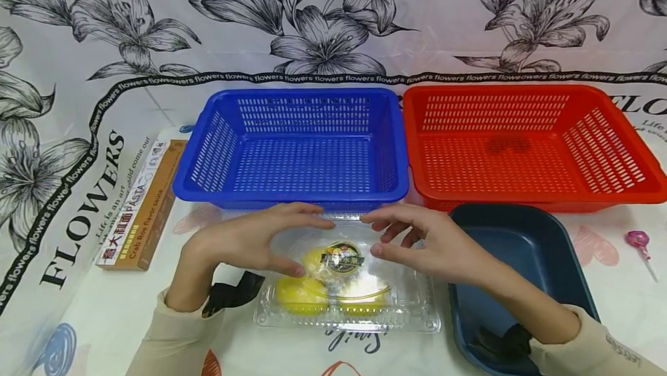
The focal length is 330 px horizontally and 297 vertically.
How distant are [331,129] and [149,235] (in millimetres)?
385

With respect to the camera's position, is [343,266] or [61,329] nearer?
[343,266]

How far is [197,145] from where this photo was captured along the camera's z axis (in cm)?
53.0

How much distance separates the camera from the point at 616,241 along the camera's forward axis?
515mm

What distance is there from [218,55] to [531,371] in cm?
63.5

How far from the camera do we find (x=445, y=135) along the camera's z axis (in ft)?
2.144

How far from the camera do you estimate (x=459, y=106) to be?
62.2 cm

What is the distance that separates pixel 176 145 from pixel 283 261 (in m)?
0.395

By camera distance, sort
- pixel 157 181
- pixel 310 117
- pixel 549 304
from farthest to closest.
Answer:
pixel 310 117 > pixel 157 181 > pixel 549 304

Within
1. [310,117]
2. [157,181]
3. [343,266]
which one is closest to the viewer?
[343,266]

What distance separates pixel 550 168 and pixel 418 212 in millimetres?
390

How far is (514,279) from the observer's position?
1.031 ft

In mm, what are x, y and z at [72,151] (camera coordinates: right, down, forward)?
(-380, -59, 474)

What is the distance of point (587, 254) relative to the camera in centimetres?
50.8

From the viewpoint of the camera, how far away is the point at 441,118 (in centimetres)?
63.7

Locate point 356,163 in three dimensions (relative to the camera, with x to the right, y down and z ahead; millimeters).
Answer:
(43, -52, 619)

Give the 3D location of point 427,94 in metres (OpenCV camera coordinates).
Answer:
(0.173, -0.190, 0.601)

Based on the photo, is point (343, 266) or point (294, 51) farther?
point (294, 51)

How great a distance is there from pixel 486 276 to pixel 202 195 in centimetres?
41.9

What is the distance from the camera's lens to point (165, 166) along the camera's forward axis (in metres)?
0.595

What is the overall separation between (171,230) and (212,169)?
133 mm

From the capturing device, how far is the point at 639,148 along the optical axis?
49.2cm

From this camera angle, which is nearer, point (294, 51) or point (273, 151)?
point (294, 51)
